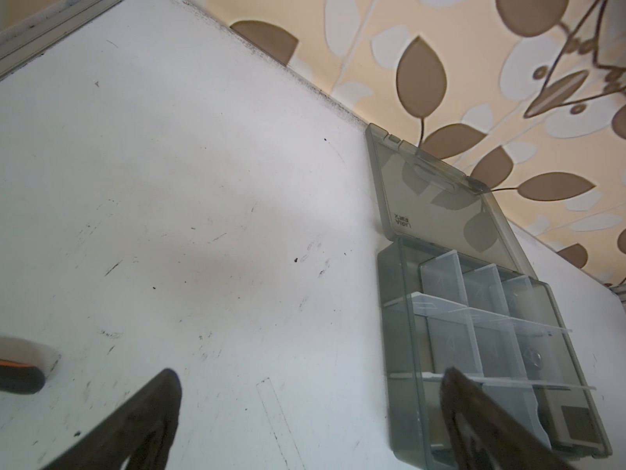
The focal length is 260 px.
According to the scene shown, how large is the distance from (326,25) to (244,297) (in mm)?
368

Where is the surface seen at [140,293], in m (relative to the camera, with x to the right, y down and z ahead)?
(-0.133, 0.042, 0.201)

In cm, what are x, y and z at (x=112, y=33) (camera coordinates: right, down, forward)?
(-21.7, -20.4, 28.2)

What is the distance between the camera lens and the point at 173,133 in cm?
26.7

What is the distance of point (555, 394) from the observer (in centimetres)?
35.6

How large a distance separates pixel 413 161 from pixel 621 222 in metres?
0.47

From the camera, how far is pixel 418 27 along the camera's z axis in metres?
0.35

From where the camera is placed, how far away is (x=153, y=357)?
18.9 cm

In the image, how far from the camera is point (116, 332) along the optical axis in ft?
0.61

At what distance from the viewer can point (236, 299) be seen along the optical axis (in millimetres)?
231

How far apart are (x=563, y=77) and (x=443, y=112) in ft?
0.49

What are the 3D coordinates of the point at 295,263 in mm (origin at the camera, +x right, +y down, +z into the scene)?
(-18, 28, 270)

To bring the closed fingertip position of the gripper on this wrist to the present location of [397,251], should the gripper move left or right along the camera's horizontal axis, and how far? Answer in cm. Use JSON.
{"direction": "right", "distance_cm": 9.2}

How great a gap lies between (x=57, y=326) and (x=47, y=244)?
5.7 cm

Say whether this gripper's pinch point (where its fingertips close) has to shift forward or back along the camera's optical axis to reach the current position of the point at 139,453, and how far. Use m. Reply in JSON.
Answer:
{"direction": "back", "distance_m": 0.017}

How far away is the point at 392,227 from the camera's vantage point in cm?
31.6

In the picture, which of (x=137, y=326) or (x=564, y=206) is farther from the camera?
(x=564, y=206)

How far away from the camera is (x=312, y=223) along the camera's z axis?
0.986 ft

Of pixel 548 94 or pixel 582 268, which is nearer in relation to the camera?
pixel 548 94

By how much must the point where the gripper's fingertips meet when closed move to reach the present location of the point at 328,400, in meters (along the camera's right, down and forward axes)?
(0.014, 0.087, 0.136)

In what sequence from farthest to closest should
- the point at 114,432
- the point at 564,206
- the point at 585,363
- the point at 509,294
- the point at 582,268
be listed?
the point at 582,268 > the point at 564,206 > the point at 585,363 > the point at 509,294 > the point at 114,432

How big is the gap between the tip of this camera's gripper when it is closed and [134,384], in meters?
0.15

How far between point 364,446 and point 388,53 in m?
0.45

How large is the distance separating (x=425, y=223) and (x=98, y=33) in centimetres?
44.3

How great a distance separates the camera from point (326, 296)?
0.27 meters

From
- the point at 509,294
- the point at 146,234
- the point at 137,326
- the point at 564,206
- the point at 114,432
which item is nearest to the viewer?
the point at 114,432

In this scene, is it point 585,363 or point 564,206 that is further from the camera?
point 564,206
